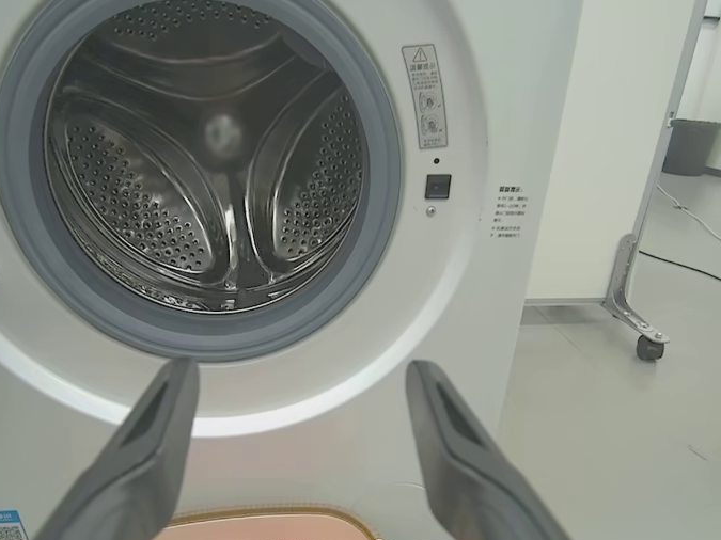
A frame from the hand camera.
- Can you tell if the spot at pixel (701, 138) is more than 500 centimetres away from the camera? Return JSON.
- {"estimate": false}
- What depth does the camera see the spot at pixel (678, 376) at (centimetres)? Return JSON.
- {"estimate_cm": 107.2}
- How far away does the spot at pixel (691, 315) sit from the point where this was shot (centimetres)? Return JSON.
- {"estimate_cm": 133.7}
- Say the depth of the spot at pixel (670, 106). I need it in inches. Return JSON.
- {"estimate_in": 42.5}
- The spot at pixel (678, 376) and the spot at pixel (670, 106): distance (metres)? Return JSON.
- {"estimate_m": 0.528}
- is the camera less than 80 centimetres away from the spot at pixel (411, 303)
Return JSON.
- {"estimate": true}
